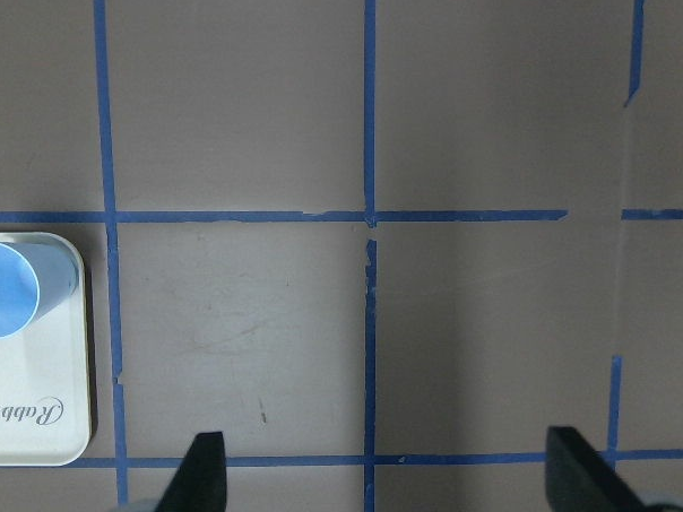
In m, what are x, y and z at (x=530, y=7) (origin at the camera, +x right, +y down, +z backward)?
(0.170, -0.224, -0.469)

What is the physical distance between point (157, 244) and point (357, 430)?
10.25 inches

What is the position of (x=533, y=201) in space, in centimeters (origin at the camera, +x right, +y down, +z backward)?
(17.9, -5.1, -49.0)

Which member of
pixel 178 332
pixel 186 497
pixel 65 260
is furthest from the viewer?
pixel 178 332

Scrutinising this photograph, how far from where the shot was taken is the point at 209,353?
1.641 feet

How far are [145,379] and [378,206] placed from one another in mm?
276

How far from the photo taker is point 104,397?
1.650ft

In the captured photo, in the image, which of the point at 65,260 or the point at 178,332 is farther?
the point at 178,332

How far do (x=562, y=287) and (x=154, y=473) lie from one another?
433 millimetres

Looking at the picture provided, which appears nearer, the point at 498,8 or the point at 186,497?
the point at 186,497

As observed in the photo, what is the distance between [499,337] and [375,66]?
279 millimetres

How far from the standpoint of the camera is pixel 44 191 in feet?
1.569

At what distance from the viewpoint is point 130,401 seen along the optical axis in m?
0.504

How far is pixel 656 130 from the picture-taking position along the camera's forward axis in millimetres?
485

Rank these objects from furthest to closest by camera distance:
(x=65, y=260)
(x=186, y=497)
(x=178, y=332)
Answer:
(x=178, y=332), (x=65, y=260), (x=186, y=497)

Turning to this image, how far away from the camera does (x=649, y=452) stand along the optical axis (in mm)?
523

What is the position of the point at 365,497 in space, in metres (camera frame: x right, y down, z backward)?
(0.024, 0.239, -0.521)

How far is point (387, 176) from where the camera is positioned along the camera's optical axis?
1.588ft

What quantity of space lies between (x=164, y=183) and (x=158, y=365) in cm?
17.2

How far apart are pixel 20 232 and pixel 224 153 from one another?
0.202 meters

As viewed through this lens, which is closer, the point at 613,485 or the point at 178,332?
the point at 613,485

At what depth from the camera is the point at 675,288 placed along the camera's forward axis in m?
0.504

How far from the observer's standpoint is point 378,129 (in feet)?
1.571
